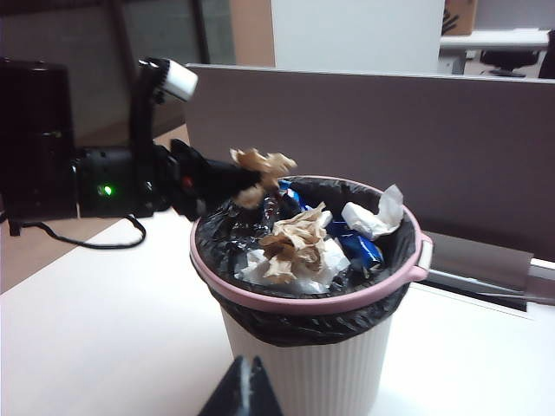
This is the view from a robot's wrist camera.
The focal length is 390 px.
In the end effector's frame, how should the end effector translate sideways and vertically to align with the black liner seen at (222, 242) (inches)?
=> left: 2.7 inches and down: 7.6 inches
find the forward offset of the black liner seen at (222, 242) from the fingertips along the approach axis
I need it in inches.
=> approx. 12.0 inches
